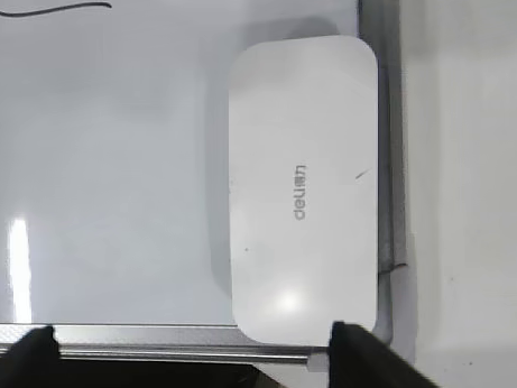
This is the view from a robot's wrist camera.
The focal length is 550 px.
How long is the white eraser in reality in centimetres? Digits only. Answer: 13.1
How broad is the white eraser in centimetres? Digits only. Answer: 6.0
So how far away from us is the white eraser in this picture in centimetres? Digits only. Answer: 22.7
